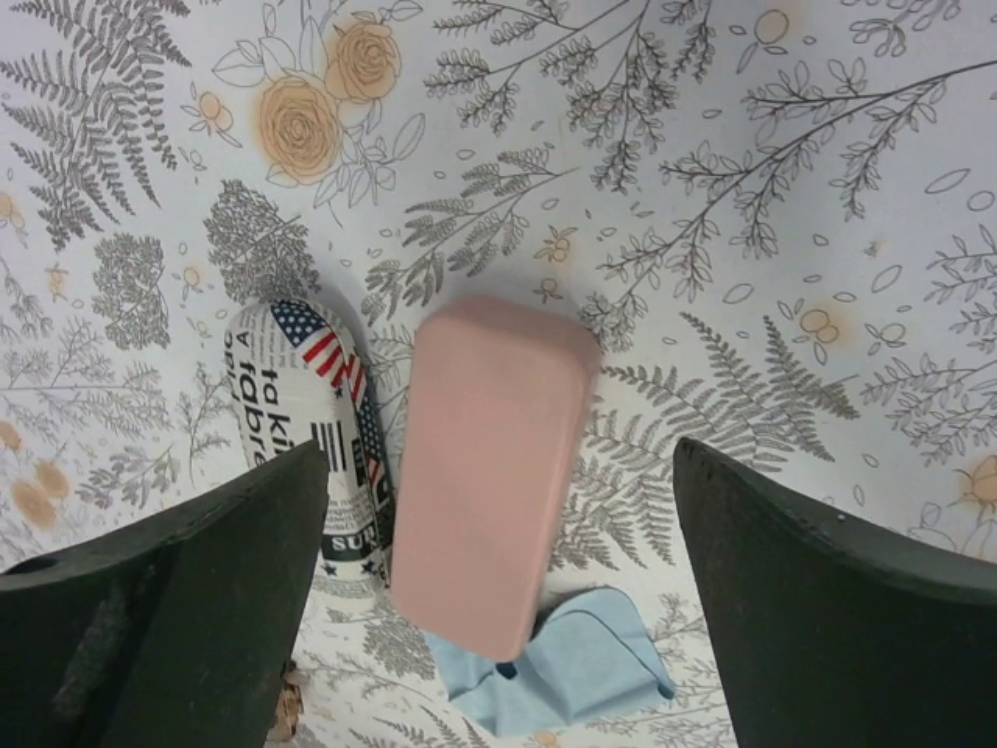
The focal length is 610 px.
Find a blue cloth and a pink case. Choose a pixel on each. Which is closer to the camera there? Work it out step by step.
Blue cloth: pixel (589, 666), depth ~ 30.5 cm
Pink case: pixel (503, 373), depth ~ 22.0 cm
Depths: 22.0 < 30.5
Closer to the camera: pink case
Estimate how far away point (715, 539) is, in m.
0.121
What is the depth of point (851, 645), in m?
0.074
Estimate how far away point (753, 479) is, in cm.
11.4
